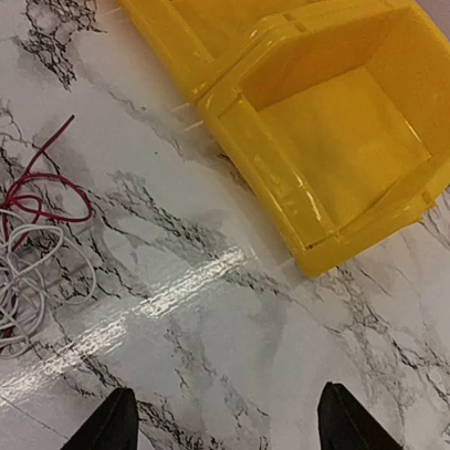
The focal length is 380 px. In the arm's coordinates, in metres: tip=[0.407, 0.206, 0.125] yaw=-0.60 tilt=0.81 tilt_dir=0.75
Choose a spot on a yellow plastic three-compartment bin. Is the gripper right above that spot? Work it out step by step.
Yellow plastic three-compartment bin: at (347, 111)
Spot straight below the gripper: (181, 372)
Offset right in the image: about 0.120 m
Offset up in the image: about 0.181 m
Image right, in the arm's axes = (cos(yaw), sin(yaw)) = (cos(-0.60), sin(-0.60)) = (0.825, -0.565)
Image up, in the arm's axes = (-sin(yaw), cos(yaw)) = (0.565, 0.825)
Move = offset right * image right + offset up * image up = 0.120 * (0.825, -0.565) + 0.181 * (0.565, 0.825) = (0.201, 0.082) m
Goal = tip + move = (0.407, 0.206) + (0.201, 0.082) = (0.608, 0.288) m
Length of the move = sqrt(0.201^2 + 0.082^2) = 0.217 m
Lined up (within 0.02 m)? 0.217 >= 0.02, so no
